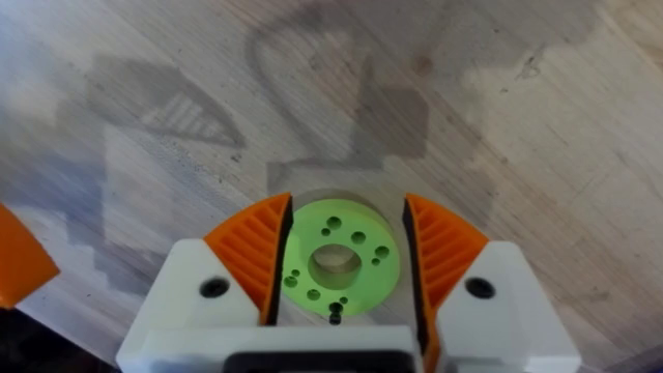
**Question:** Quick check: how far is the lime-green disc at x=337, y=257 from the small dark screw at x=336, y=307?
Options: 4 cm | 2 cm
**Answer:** 4 cm

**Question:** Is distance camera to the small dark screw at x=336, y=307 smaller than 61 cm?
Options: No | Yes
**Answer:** Yes

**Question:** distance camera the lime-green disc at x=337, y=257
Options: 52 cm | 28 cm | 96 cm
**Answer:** 28 cm

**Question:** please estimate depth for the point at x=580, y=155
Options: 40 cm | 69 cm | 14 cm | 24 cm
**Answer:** 24 cm

